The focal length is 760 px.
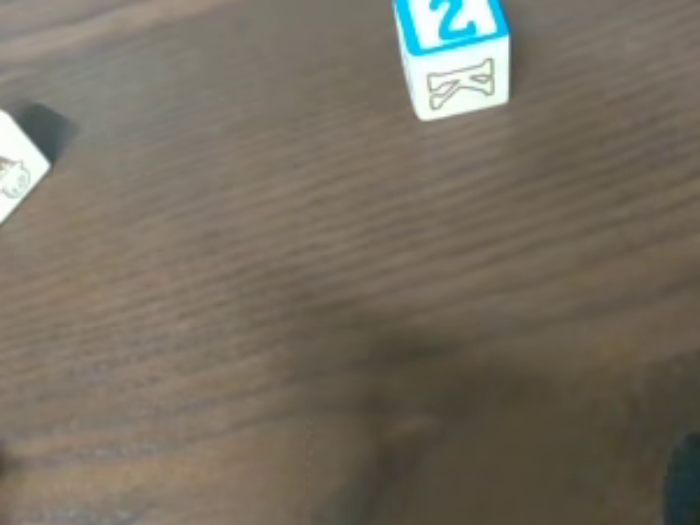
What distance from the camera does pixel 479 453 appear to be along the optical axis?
19.1 cm

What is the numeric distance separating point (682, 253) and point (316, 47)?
138 millimetres

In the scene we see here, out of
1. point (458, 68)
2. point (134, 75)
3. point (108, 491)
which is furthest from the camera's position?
point (134, 75)

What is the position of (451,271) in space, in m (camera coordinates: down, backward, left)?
(0.002, -0.216, -0.028)

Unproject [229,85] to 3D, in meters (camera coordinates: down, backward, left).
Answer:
(-0.064, -0.266, 0.043)

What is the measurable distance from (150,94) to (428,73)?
0.107 meters

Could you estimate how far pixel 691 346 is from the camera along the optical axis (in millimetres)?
196

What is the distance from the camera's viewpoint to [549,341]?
202mm

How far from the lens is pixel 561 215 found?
219 mm

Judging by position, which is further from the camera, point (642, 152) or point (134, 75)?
point (134, 75)

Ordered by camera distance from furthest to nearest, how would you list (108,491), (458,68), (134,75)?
(134,75) > (458,68) > (108,491)

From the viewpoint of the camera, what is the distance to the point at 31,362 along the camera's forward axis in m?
0.224

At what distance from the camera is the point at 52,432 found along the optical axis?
21.2 cm

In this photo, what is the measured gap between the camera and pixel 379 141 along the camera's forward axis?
0.242 m

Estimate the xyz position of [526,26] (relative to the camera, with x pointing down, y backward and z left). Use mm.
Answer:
(-79, -255, -59)

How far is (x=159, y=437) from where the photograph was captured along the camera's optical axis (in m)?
0.206

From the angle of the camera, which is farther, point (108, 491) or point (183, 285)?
point (183, 285)

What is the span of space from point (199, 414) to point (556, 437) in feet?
0.304

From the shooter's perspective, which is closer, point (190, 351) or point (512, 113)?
point (190, 351)

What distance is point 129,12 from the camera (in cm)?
29.4

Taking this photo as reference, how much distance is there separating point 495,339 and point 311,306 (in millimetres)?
52

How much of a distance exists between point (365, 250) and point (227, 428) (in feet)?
0.209

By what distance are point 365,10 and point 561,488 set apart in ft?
0.573
